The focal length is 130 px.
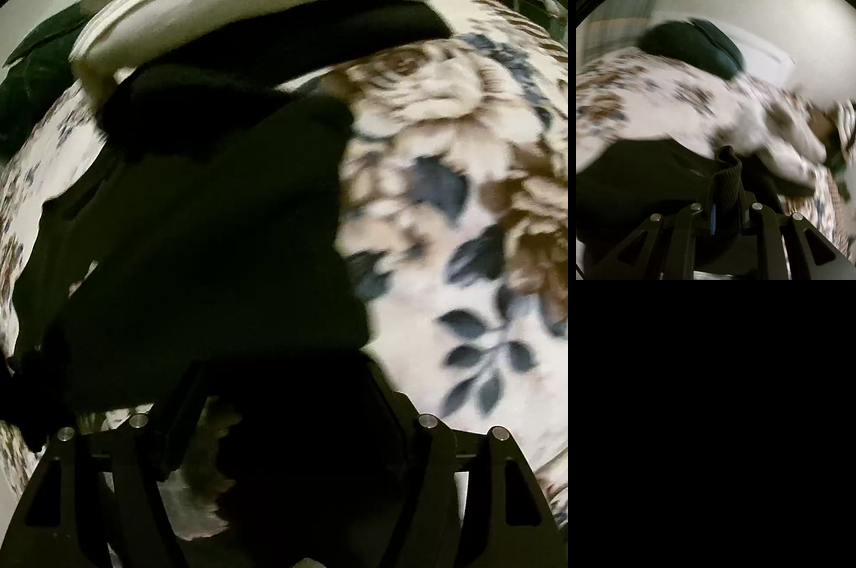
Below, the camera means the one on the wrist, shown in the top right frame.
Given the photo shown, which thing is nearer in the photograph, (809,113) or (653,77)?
(653,77)

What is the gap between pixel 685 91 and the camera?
0.526m

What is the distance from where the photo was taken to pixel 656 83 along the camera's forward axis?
0.496 metres

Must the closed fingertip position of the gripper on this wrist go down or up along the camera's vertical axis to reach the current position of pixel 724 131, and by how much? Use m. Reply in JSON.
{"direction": "up", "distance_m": 0.068}

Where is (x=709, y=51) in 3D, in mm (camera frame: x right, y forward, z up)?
(-54, 739, 600)

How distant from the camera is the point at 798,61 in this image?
1163 millimetres

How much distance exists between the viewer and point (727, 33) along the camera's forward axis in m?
1.033

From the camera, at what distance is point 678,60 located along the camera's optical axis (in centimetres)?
76.5

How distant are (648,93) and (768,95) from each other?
0.913 meters

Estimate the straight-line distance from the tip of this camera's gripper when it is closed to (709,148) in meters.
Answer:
0.243

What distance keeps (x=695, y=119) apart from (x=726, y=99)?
0.252 meters

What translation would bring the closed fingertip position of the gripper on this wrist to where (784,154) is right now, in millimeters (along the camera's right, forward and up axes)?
(138, 125, 12)

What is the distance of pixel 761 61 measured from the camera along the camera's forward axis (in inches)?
47.52

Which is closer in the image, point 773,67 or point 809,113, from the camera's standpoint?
point 773,67

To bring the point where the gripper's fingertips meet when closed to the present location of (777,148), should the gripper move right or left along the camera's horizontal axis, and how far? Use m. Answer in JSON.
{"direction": "right", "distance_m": 0.123}

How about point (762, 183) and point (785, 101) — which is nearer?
point (762, 183)

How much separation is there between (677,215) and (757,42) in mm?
1556

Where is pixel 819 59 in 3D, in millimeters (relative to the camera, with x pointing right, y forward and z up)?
(1316, 1058, 1101)

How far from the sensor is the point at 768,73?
1.291 m

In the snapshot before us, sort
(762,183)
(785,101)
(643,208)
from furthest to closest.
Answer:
(785,101) → (762,183) → (643,208)

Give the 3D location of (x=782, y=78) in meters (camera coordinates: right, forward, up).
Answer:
(0.791, 1.325, 0.770)

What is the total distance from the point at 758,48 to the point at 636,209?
157.2 centimetres

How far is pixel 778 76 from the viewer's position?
1.316 metres

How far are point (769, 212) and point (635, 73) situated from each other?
714mm

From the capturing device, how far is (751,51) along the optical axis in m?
1.145

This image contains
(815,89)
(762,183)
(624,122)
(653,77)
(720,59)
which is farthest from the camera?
(815,89)

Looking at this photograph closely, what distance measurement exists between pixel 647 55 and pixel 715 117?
2.493 feet
